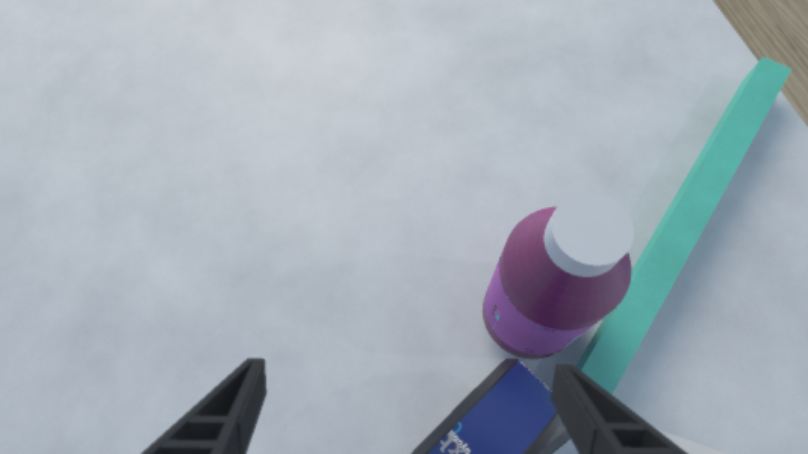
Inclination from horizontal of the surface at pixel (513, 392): 33°
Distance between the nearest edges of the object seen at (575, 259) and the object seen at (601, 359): 0.4 in
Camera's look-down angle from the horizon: 66°
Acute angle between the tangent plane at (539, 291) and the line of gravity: 31°
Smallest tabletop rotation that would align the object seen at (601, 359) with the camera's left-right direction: 55°
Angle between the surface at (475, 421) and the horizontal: 3°
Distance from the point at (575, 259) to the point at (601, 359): 4.3 in
